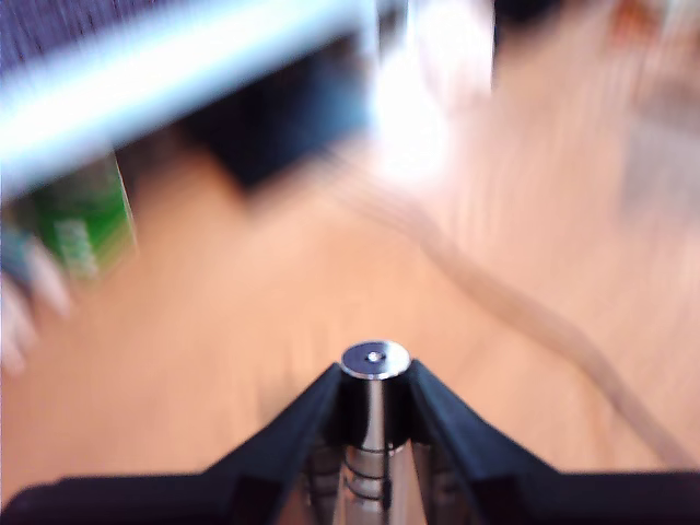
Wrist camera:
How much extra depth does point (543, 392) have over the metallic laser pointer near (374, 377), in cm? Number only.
22
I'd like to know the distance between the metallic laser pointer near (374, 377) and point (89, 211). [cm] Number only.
40
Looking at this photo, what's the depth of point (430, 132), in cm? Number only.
46
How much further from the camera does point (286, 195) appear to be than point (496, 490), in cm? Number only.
37
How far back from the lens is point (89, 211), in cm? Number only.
42
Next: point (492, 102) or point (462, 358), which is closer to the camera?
point (462, 358)
